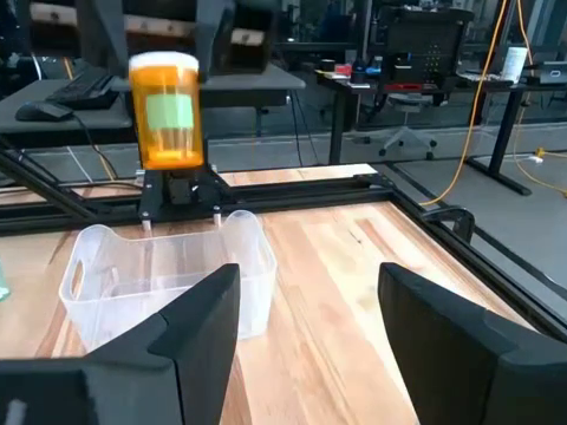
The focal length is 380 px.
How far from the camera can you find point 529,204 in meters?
2.69

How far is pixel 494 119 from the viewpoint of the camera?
3760 millimetres

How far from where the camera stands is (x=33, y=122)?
83.1 cm

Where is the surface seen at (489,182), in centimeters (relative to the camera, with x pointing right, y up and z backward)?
(163.7, 24.0, -303.4)

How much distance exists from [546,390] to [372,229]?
550 mm

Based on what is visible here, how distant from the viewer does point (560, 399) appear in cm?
4.6

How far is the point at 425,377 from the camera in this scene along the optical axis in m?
0.08

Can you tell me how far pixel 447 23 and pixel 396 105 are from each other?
1301mm

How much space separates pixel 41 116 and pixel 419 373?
97.0 cm

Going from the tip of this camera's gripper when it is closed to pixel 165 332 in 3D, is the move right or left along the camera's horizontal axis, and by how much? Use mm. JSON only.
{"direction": "left", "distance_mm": 30}

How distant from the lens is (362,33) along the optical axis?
336.6 centimetres

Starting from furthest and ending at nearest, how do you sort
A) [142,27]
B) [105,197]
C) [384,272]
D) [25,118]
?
[25,118] → [105,197] → [142,27] → [384,272]

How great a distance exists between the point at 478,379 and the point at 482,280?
0.47 metres

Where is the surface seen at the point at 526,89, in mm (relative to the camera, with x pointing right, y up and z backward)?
(1615, 822, -2535)

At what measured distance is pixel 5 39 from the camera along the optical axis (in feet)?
9.51

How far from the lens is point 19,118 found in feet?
2.74

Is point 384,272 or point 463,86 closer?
point 384,272

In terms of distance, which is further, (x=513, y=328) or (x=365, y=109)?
(x=365, y=109)

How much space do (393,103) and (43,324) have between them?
342.8 centimetres

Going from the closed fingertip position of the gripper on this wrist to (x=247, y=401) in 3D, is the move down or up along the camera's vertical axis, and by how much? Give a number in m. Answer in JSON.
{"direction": "down", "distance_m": 0.142}

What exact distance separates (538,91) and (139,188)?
2.86 m

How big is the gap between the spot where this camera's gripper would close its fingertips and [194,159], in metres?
0.16

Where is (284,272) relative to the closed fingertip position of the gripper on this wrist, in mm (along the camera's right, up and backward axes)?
(-9, -57, -378)

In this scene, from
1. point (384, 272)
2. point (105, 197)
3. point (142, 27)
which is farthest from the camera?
point (105, 197)

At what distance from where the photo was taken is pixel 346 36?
3.45 metres

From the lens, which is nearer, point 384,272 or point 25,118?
point 384,272

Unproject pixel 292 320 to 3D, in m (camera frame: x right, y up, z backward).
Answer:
(0.010, -0.116, -0.410)
